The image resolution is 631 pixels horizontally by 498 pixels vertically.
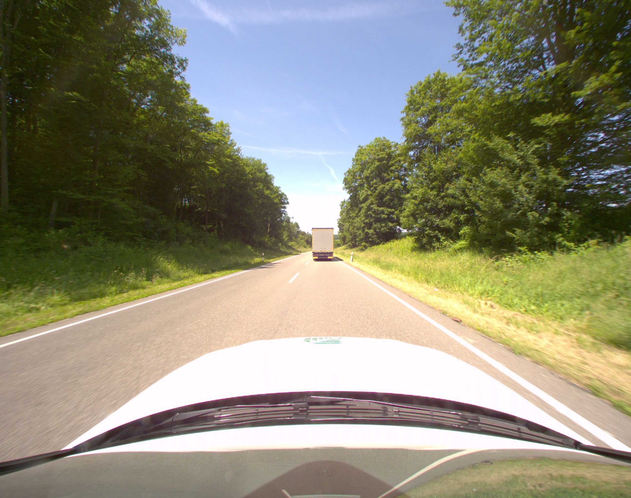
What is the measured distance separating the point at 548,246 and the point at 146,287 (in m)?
16.0

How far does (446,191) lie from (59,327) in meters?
19.5

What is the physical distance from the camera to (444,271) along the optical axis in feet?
30.0

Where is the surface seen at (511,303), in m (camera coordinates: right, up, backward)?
(4.81, -1.39, -5.93)

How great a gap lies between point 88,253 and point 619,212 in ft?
80.9

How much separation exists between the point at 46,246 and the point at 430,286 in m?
18.8

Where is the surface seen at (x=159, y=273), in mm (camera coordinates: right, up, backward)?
(-9188, -1482, -13553)

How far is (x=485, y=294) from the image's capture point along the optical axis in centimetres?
722

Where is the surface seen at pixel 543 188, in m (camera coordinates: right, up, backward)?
(8.08, 2.12, -8.52)

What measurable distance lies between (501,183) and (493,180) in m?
0.50

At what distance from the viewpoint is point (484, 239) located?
13.8 metres

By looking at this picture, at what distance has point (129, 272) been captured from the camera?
11.7 metres

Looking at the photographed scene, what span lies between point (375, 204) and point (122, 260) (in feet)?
113

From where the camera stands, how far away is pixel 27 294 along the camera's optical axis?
25.6 feet

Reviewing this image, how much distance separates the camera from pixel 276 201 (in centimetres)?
5028

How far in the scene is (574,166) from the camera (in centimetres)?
898

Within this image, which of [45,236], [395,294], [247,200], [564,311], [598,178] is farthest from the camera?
[247,200]

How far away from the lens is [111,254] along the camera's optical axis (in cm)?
1326

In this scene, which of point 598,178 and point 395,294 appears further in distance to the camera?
point 598,178

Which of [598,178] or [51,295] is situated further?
[598,178]

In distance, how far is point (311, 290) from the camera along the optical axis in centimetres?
860

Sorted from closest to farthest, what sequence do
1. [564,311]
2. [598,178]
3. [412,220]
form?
[564,311]
[598,178]
[412,220]

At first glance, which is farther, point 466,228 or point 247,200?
point 247,200
